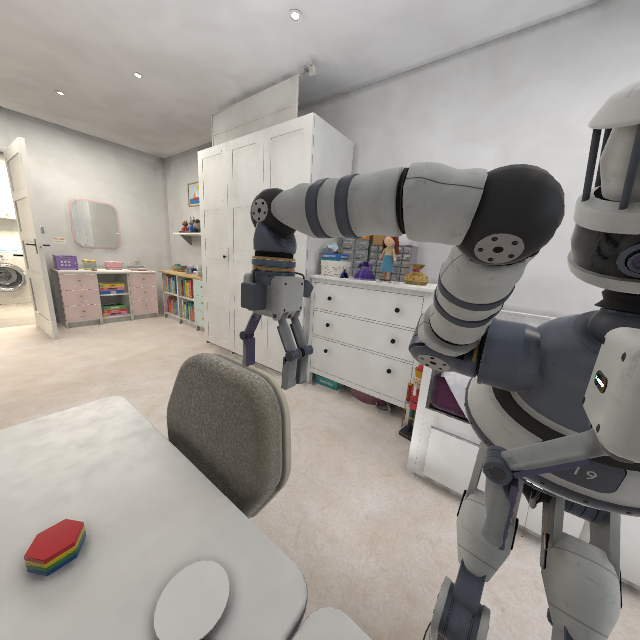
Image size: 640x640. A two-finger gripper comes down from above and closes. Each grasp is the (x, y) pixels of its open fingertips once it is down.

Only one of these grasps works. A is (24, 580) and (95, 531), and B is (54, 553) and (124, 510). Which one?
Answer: A

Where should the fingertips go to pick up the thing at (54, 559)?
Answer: [[14, 575], [95, 527]]

